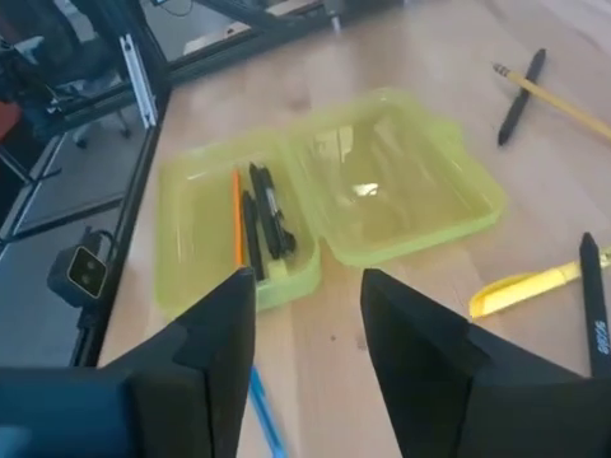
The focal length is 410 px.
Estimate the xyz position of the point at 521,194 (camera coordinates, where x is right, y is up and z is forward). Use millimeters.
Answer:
(169, 28, 341)

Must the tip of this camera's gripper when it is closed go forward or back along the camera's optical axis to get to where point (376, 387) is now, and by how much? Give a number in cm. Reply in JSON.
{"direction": "forward", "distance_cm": 16.3}

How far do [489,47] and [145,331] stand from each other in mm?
481

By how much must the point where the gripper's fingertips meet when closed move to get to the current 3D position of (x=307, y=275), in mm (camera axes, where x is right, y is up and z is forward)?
(1, -18, 214)

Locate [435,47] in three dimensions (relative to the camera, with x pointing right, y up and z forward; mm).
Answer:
(160, 225, 524)

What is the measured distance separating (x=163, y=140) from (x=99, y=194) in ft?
5.396

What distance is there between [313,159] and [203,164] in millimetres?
130

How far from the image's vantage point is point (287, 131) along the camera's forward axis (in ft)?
1.534

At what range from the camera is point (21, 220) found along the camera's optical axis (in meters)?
2.065

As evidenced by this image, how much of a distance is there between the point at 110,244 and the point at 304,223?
0.759 feet

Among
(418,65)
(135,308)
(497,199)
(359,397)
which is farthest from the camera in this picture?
(418,65)

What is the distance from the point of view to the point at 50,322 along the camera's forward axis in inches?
58.59

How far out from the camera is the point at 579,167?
0.341 m

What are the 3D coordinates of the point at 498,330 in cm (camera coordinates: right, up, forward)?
(12.3, -6.5, 27.6)

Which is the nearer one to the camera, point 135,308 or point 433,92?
point 135,308

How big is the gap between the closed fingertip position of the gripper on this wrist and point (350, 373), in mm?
193

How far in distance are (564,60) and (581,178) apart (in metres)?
0.169

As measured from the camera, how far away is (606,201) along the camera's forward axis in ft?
1.033

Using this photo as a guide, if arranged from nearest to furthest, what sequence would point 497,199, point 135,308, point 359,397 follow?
point 359,397 < point 497,199 < point 135,308

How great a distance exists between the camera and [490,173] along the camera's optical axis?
36.5 centimetres

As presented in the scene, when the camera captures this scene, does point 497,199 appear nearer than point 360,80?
Yes

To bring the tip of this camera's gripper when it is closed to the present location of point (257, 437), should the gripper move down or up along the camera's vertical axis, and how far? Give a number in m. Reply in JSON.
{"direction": "down", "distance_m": 0.119}

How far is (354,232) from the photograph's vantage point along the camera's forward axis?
1.199 ft

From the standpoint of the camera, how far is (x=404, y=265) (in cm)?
32.8

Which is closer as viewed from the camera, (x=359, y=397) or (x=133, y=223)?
(x=359, y=397)

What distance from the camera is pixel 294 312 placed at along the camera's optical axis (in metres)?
0.327

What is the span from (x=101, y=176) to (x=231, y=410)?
7.701 ft
